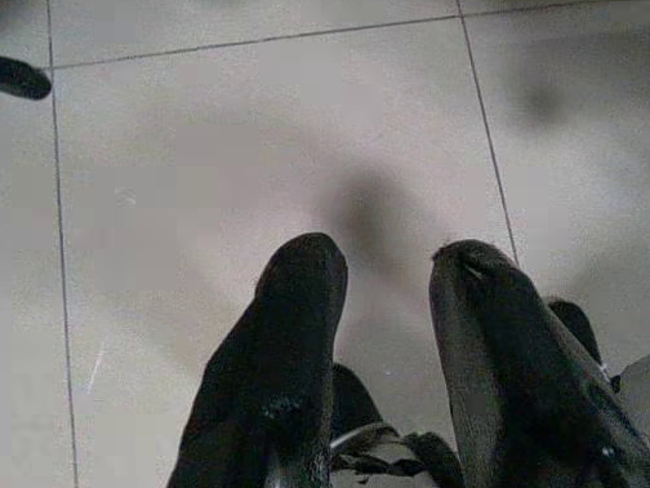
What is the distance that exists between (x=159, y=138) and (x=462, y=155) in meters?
0.391

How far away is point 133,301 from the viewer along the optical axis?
641mm

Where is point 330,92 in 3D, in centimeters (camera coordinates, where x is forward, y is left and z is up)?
(68.5, -0.8, 19.7)

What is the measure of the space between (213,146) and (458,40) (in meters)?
0.358

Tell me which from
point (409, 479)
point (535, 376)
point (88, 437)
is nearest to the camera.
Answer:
point (535, 376)

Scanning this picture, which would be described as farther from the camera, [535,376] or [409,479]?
[409,479]

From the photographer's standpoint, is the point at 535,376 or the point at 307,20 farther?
the point at 307,20

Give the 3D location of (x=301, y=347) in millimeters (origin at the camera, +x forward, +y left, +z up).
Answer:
(67, 3, -13)

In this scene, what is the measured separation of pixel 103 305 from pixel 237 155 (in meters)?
0.244

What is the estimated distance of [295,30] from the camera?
70.6 centimetres

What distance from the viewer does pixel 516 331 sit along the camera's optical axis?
6.7cm

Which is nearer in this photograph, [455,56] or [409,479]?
[409,479]

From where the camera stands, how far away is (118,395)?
625 millimetres

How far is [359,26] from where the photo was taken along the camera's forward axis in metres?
0.705

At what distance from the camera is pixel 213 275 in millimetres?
645

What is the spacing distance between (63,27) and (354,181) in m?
0.445

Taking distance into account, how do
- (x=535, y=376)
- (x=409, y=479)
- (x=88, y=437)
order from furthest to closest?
(x=88, y=437)
(x=409, y=479)
(x=535, y=376)

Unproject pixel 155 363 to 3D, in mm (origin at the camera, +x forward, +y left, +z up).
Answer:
(630, 201, -143)

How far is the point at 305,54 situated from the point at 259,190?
0.644ft

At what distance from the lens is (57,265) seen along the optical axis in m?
0.651

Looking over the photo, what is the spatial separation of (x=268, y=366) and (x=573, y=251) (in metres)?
0.662

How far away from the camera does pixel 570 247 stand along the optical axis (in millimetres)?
646

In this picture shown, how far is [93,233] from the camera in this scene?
25.90 inches
